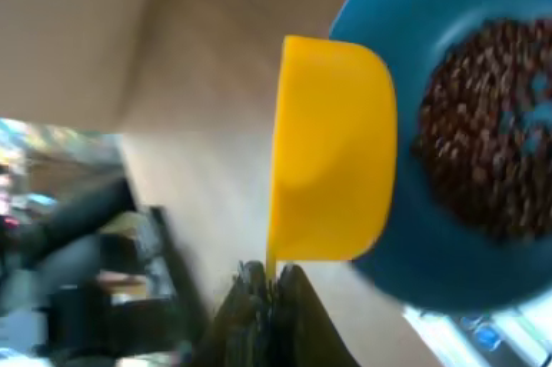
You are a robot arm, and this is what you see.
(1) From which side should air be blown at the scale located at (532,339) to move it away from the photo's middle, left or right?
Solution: left
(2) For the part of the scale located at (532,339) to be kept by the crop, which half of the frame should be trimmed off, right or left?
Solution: left
